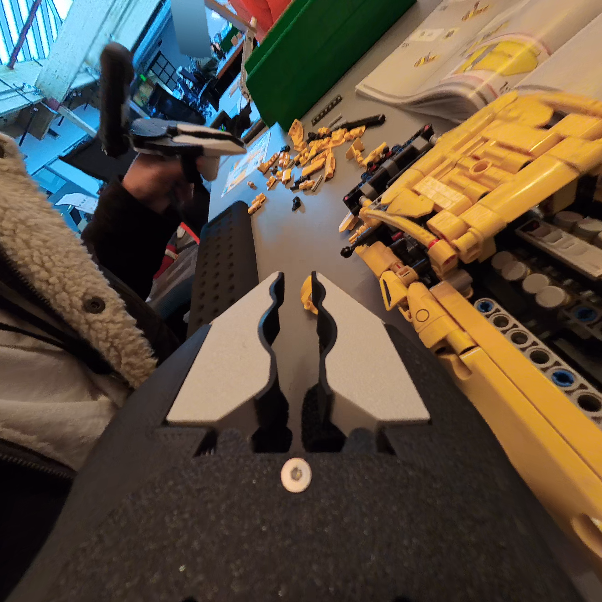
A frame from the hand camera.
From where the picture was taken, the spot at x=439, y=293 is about 11.1 centimeters away.
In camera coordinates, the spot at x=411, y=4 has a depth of 38.0 centimeters.
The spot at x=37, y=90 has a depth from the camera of 470.0 centimeters.
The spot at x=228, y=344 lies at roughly 8.6 centimeters from the camera.
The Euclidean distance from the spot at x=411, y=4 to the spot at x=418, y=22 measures 7.2 centimeters.
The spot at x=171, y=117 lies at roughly 265.0 centimeters from the camera.
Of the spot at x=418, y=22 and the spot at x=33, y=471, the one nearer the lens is the spot at x=33, y=471.
